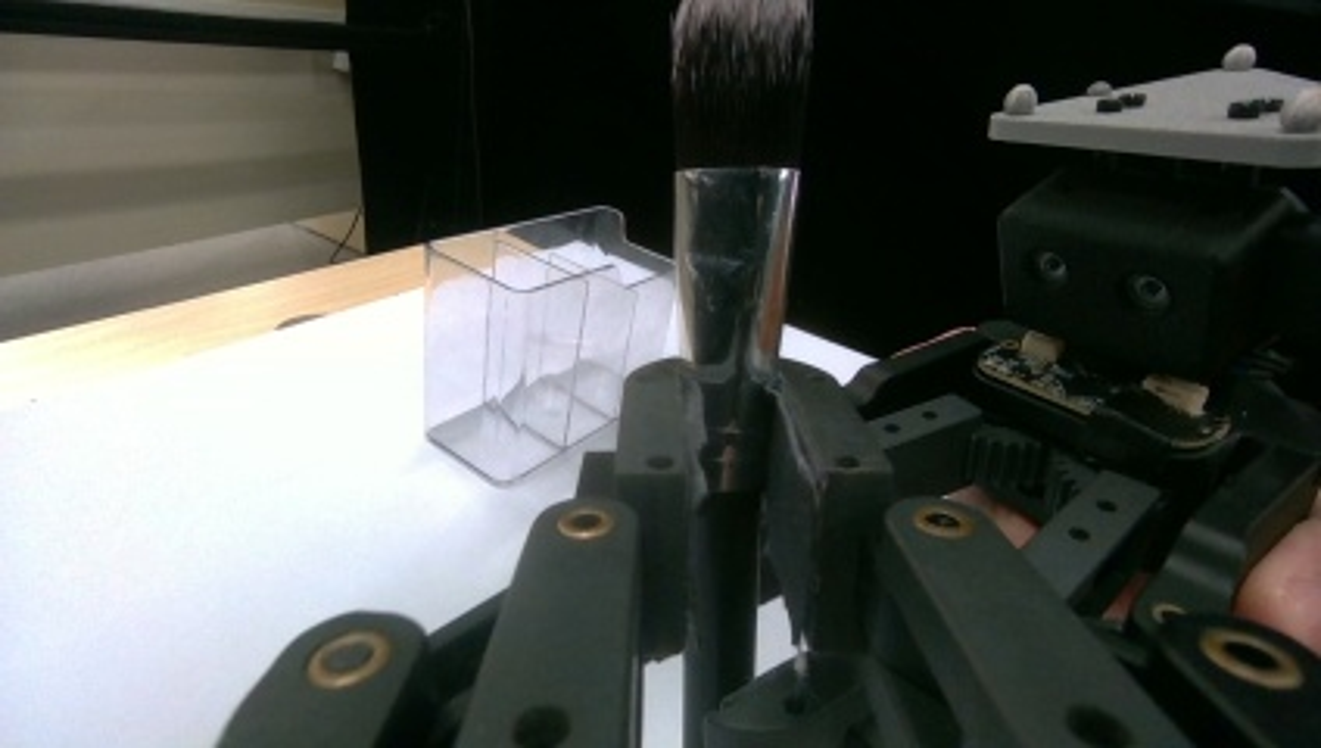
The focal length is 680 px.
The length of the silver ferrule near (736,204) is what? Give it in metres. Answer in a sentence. Measured end to end, the silver ferrule near (736,204) is approximately 0.040 m.
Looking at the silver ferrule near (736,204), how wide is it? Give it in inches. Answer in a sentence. In reality, the silver ferrule near (736,204) is 0.5 in wide.
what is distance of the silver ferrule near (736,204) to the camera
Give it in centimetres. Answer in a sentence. The distance between the lens and the silver ferrule near (736,204) is 8.0 cm.
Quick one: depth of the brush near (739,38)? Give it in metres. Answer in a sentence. From the viewpoint of this photo, the brush near (739,38) is 0.075 m away.
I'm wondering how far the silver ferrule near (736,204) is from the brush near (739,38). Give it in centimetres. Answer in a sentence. The vector from the brush near (739,38) to the silver ferrule near (736,204) has a length of 1.8 cm.
